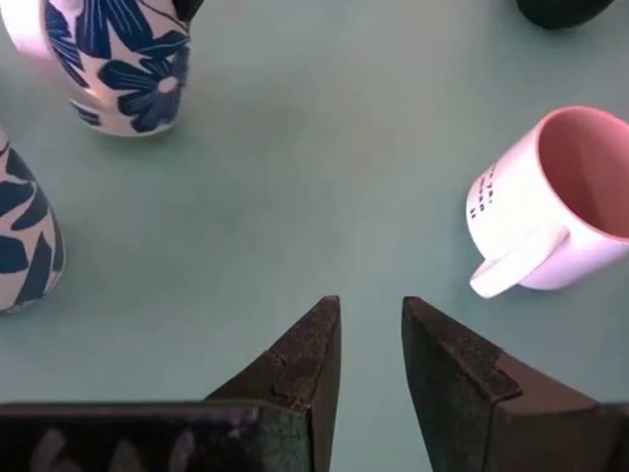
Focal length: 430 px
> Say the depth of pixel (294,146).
314 mm
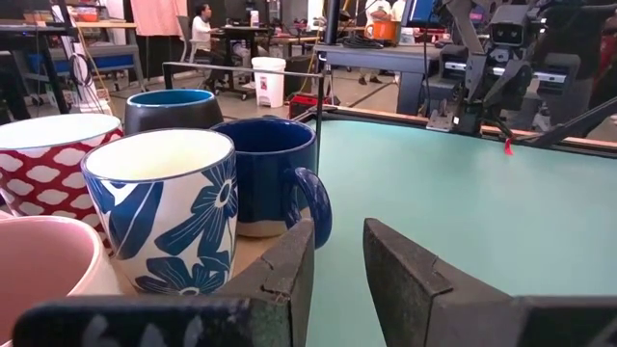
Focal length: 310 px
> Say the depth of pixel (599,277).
314 mm
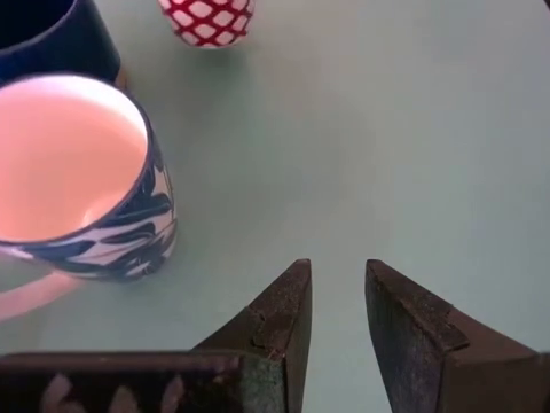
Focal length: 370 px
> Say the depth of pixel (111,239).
173 mm
